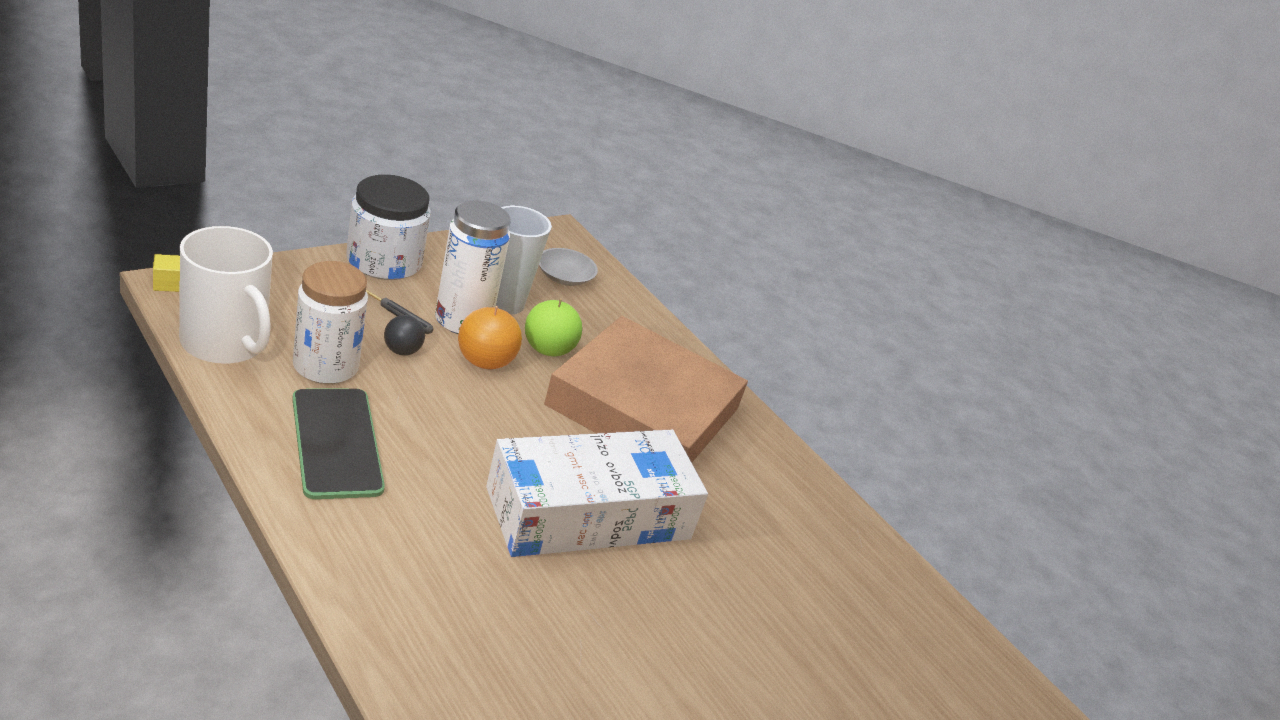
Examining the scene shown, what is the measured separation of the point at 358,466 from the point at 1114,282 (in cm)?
300.1

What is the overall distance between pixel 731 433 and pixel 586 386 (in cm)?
17.8

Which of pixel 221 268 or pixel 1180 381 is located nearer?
pixel 221 268

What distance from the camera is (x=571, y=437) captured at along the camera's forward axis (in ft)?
3.474

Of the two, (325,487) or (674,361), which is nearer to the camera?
(325,487)

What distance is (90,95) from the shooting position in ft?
9.356

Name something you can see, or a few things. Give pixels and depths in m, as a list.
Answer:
- jar (388, 227): 1.251 m
- ball (404, 335): 1.168 m

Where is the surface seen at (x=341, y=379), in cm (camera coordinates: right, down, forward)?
(-29.9, 2.0, 112.6)

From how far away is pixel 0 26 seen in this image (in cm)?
302.6

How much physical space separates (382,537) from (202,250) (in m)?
0.360

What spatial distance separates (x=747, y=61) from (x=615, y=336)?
2.735 metres

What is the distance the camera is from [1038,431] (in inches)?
105.68

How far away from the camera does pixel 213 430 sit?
1.039 metres

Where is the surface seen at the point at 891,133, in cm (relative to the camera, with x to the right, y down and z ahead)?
(84.3, -75.9, 376.8)

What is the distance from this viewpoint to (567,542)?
101.7 centimetres

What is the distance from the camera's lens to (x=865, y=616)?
41.48 inches

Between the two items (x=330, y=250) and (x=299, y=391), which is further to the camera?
(x=330, y=250)

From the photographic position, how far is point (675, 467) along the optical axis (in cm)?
106.1
